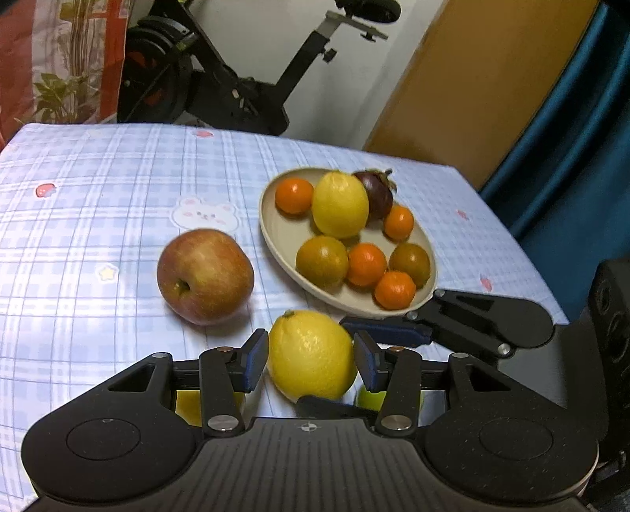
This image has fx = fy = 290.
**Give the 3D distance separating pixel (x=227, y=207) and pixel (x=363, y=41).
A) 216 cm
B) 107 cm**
B

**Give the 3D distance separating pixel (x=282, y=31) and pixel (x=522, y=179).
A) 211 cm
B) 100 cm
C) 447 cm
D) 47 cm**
B

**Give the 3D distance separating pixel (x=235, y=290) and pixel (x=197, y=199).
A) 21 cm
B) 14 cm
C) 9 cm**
B

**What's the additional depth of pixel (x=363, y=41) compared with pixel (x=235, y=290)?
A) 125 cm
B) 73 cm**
B

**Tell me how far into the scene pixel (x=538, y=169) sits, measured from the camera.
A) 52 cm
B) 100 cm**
A

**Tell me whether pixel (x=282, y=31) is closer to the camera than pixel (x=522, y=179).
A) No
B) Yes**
A

